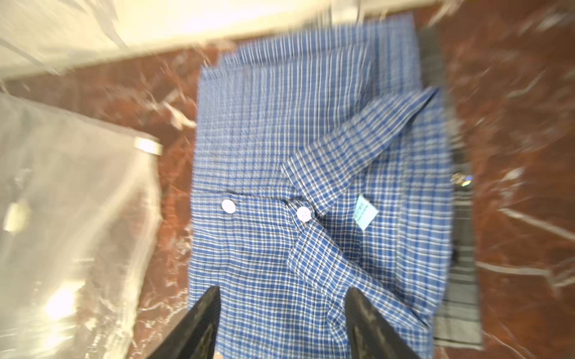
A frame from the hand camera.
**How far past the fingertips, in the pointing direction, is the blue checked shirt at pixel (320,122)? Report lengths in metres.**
0.122 meters.

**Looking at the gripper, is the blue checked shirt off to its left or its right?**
Right.

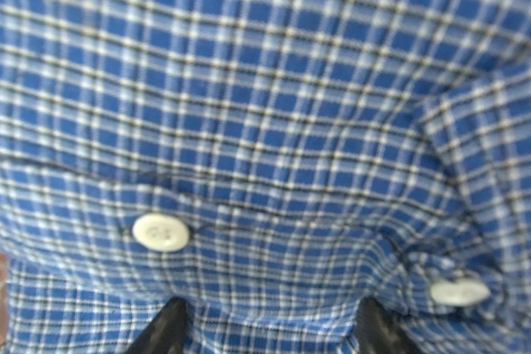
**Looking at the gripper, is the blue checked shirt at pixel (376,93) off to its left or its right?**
Right.

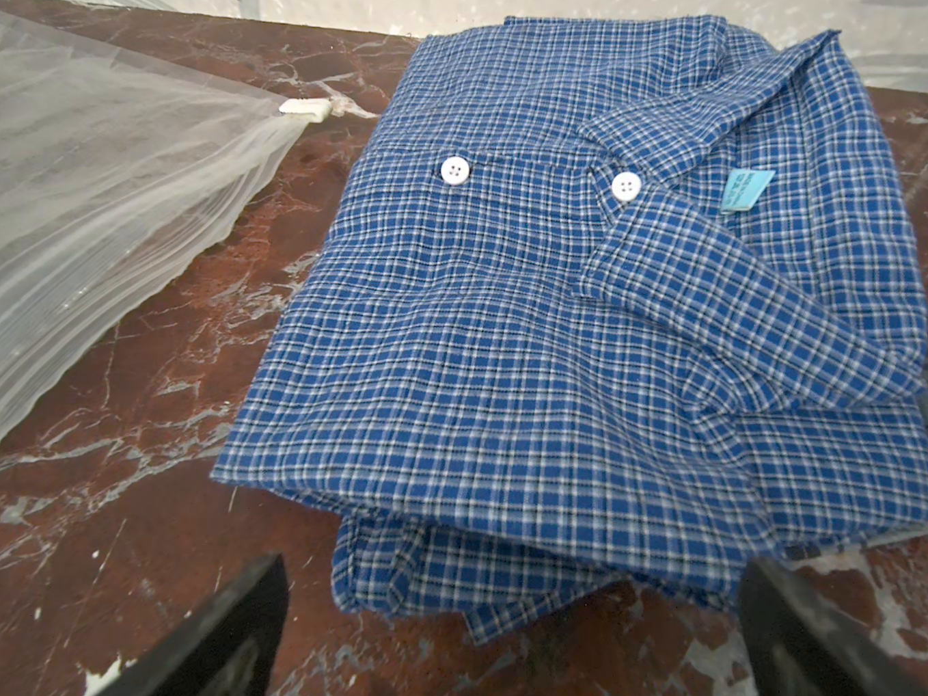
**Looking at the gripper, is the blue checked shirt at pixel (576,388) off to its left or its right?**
Right.

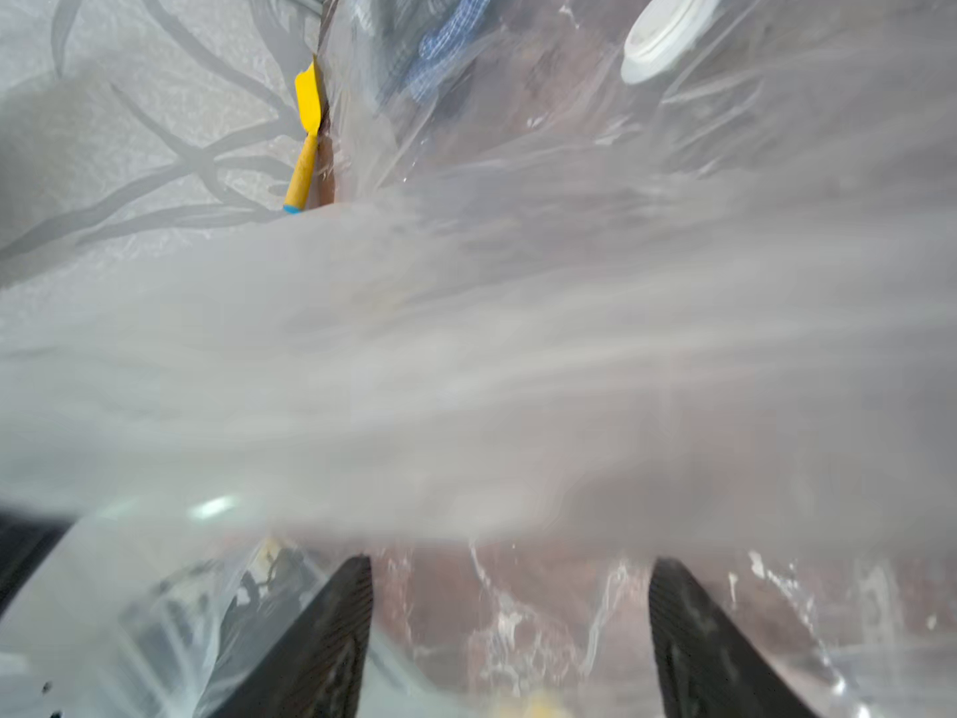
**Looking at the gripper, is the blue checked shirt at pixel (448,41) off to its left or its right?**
Left.

